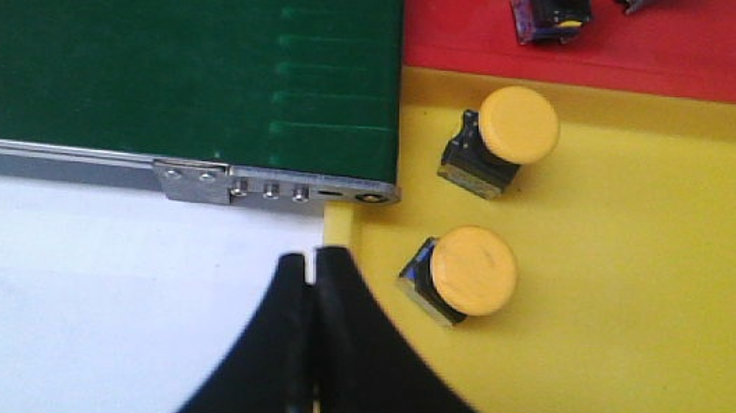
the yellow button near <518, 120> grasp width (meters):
0.037
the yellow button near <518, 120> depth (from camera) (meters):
0.319
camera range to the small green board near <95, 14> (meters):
0.324
